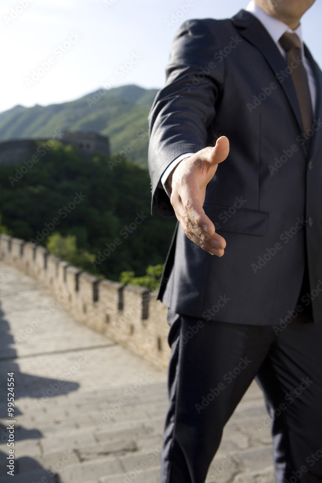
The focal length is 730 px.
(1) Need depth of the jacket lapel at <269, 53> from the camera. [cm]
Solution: 177cm
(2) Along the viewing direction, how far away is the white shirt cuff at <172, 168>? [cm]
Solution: 147cm
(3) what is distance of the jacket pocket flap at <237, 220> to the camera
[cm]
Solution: 170cm
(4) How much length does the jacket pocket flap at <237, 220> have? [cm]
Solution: 15cm
